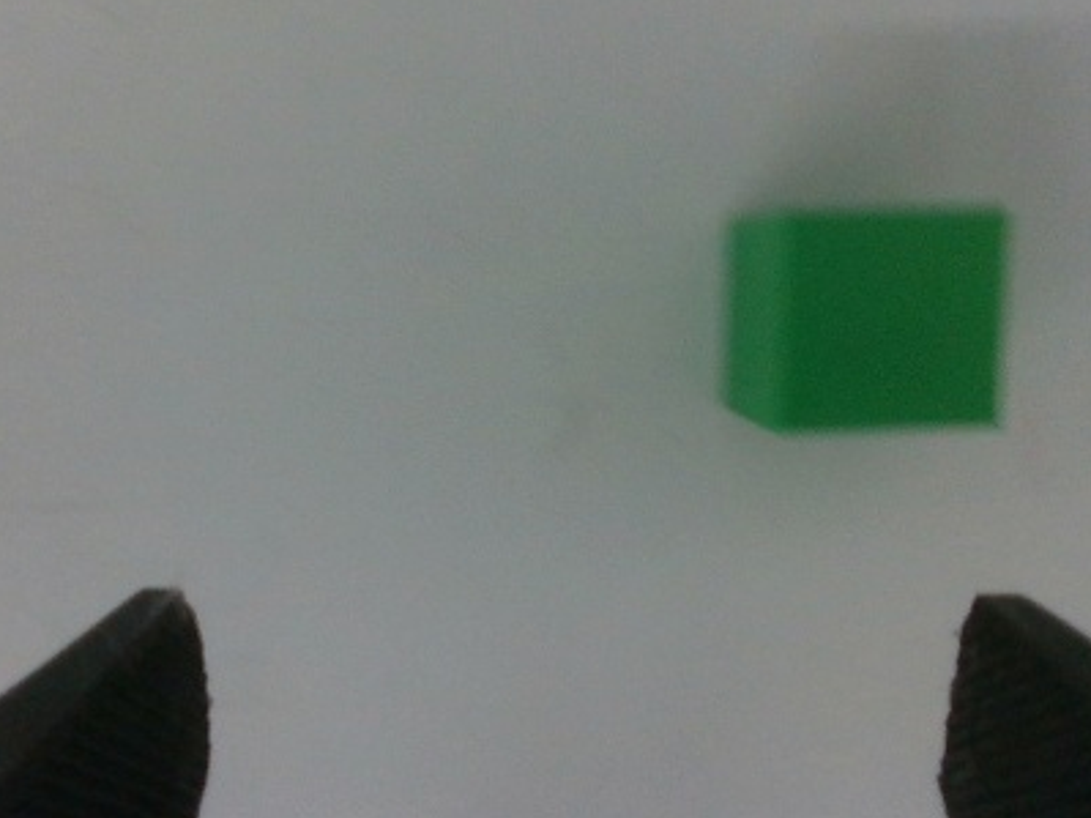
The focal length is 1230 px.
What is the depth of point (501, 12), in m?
0.302
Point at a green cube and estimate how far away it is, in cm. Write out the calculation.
Position in the image: (868, 285)
Edge pixels: (727, 322), (998, 318)
Apparent span = √((998 − 727)² + (322 − 318)²) = 271 px
Actual span ≈ 6.2 cm
Depth = focal length × actual span ÷ apparent span = 1230 × 6.2 ÷ 271 = 28.1 cm
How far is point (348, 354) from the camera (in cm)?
30.3
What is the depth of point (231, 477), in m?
0.302
